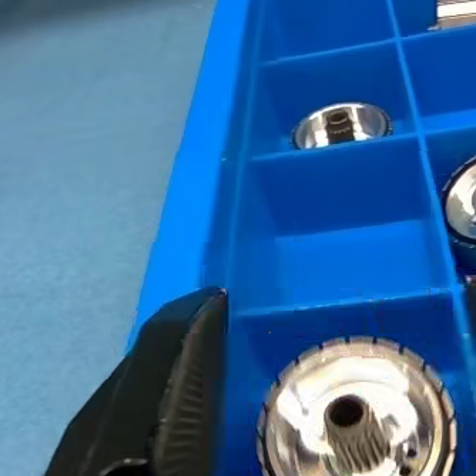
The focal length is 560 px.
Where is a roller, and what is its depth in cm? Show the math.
Pixel: (357, 443)
Edges: (258, 438), (455, 438)
Apparent size = 455 - 258 = 197 px
Actual size ≈ 4.1 cm
Distance from the camera = focal length * actual size / apparent size = 560 * 4.1 / 197 = 11.7 cm
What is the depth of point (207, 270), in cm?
12.3
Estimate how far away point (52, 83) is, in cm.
32.0
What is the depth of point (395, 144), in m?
0.17
